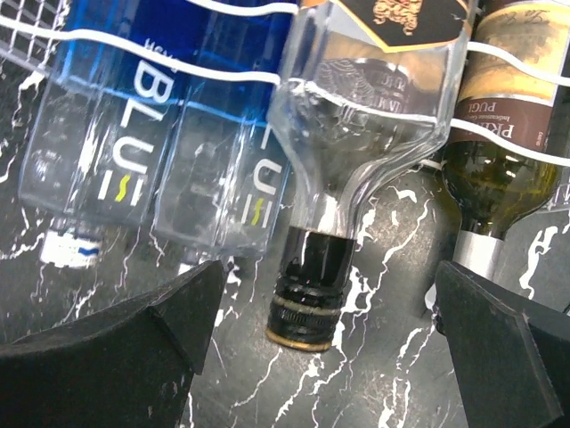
**In the picture, does the path from the ribbed black cap @ (313, 271) to the wine bottle @ (501, 183) go down or up?**
Up.

**Looking at the frame, which way is the ribbed black cap @ (313, 271) from the blue bottle @ (226, 167), up or down?**
Down.

**The ribbed black cap @ (313, 271) doesn't move. Which way, right or left, does the wine bottle @ (501, 183) need to travel in the image to reach it?**
Left.

